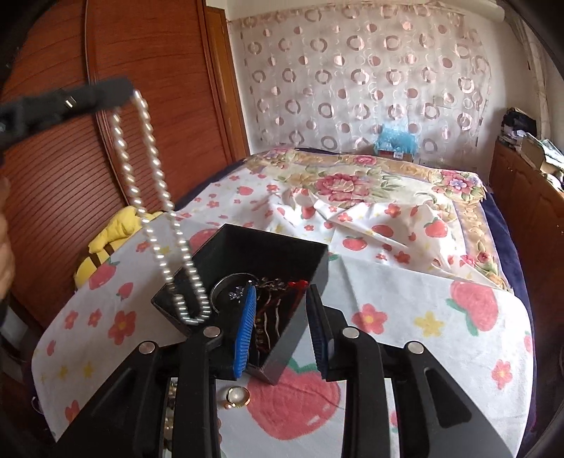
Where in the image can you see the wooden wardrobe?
(71, 159)

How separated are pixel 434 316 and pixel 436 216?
507mm

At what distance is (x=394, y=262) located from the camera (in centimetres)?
56.4

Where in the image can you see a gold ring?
(238, 396)

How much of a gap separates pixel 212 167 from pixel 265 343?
1197mm

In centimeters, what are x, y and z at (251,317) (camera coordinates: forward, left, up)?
(10.0, 1.4, -3.9)

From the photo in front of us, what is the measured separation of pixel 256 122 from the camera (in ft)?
6.69

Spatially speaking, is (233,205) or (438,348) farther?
(233,205)

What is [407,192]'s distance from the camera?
2.833ft

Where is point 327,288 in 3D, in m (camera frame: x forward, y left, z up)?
(0.230, -0.051, -0.056)

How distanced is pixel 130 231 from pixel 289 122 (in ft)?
6.00

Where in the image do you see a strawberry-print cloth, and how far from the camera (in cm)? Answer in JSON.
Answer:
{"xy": [423, 310], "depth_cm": 18.2}

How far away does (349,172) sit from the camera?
1.08 meters

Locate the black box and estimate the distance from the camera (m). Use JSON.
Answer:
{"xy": [268, 247], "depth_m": 0.232}

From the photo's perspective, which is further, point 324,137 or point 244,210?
point 324,137

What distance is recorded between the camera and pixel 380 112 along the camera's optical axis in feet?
4.88

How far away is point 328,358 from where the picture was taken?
7.0 cm

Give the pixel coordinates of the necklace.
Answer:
[164,195]

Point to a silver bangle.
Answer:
(226, 282)

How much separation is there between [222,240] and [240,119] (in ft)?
7.18

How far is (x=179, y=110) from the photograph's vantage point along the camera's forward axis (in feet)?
2.86

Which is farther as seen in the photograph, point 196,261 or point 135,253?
point 135,253

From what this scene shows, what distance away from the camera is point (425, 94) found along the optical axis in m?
1.18
